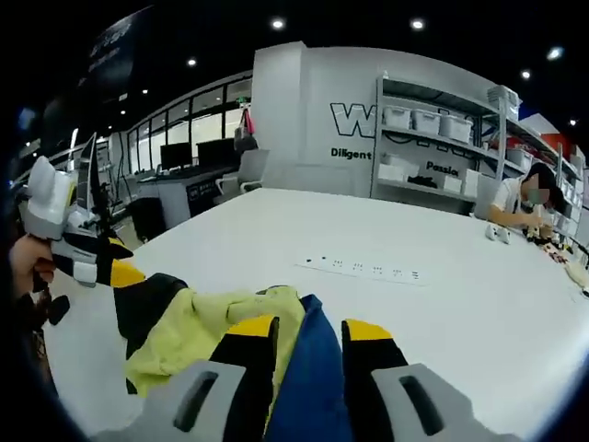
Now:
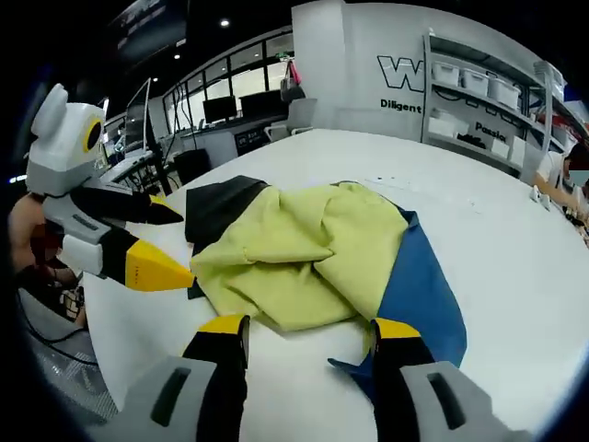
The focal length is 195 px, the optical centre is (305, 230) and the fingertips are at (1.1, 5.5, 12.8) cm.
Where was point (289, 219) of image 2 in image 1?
[199, 325]
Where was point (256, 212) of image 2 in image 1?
[172, 316]
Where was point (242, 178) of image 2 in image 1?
[162, 276]
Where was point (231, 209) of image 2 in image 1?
[152, 311]
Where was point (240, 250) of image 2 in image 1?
[158, 363]
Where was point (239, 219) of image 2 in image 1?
[159, 324]
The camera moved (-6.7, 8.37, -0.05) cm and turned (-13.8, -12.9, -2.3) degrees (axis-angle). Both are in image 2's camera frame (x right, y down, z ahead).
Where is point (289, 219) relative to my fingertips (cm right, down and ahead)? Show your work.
In image 1: (199, 325)
Lens distortion: too large to triangulate
Depth by eye ≈ 26.2 cm
Right of the camera = (x − centre x) × depth / focal length = (289 − 305) × 26.2 / 195 = -2.1 cm
Down from the camera = (y − centre y) × depth / focal length = (219 − 230) × 26.2 / 195 = -1.5 cm
Offset = (right, down, depth) − fingertips = (-2.1, -1.5, 26.2) − (1.1, 5.5, 12.8) = (-3.2, -7.0, 13.4) cm
Between the fingers? no
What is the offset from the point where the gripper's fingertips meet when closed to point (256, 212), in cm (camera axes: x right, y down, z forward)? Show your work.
In image 1: (172, 316)
Lens distortion: too large to triangulate
Depth by eye ≈ 26.3 cm
Right of the camera ≈ -6.9 cm
Down from the camera ≈ -2.5 cm
Offset = (right, down, depth) − fingertips = (-6.9, -2.5, 26.3) − (1.1, 5.5, 12.8) = (-8.0, -8.0, 13.5) cm
Between the fingers? no
